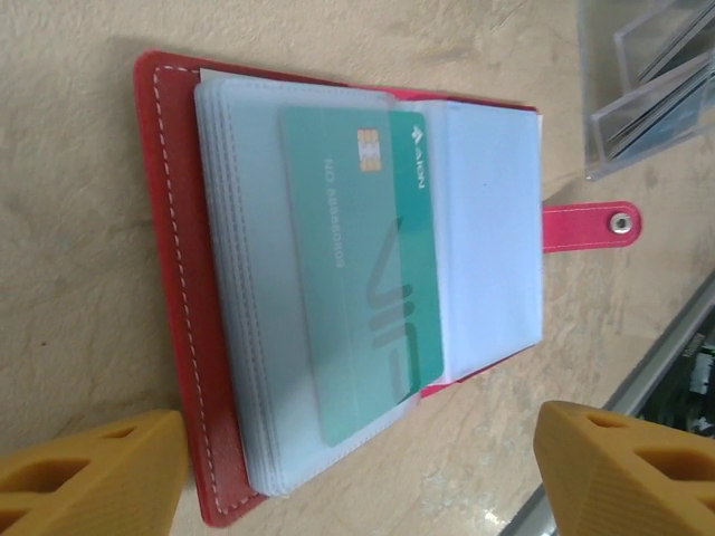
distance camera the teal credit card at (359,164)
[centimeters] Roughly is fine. About 11 cm.
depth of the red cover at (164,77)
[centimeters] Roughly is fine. The camera is 9 cm from the red cover at (164,77).
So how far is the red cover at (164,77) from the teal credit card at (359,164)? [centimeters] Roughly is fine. Approximately 5 cm.
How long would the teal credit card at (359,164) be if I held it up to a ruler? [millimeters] It's about 85 mm long.
